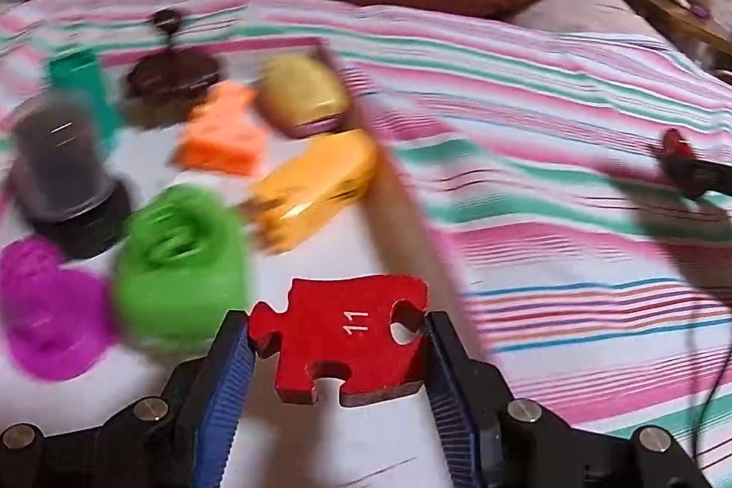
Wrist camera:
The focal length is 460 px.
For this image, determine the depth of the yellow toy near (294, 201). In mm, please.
around 195 mm

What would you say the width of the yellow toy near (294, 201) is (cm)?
around 3.2 cm

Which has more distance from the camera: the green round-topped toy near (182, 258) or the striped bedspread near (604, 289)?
the striped bedspread

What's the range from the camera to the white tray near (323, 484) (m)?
around 0.132 m

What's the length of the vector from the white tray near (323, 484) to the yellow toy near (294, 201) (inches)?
around 4.5 in

